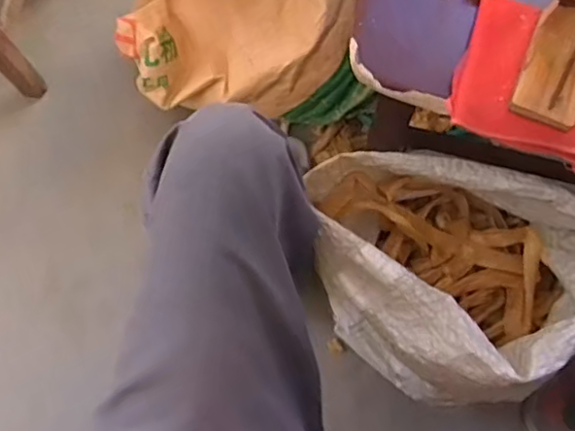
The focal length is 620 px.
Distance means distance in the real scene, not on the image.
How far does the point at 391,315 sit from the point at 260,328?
20.4 cm

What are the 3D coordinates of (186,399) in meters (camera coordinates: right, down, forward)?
(-0.075, 0.137, 0.498)

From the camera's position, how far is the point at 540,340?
63.1cm

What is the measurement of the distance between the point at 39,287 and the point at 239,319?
586 mm

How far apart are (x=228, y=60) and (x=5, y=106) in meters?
0.423

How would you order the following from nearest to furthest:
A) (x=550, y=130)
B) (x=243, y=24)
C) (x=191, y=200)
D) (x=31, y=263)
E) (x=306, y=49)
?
(x=191, y=200) < (x=550, y=130) < (x=306, y=49) < (x=243, y=24) < (x=31, y=263)

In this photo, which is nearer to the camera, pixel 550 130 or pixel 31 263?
pixel 550 130

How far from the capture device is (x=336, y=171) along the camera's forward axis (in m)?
0.726

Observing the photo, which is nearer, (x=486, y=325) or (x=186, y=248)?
(x=186, y=248)

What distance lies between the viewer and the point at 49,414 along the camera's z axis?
3.095ft

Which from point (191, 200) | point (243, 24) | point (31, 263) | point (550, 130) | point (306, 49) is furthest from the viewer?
point (31, 263)

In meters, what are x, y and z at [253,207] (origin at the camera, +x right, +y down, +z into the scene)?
(-0.027, -0.008, 0.506)

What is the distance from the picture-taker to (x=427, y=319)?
2.166 feet

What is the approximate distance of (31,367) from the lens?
0.964 meters

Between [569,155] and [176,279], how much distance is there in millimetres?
373

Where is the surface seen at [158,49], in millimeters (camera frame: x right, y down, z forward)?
(-181, -237, 869)

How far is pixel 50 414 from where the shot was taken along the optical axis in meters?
0.944

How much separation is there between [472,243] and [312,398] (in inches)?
14.21

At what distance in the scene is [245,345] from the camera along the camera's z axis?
515 millimetres

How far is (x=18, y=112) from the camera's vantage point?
106.2 centimetres

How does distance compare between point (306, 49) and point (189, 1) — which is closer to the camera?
point (306, 49)

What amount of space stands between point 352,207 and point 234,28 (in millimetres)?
350

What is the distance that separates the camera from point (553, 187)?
67.2cm
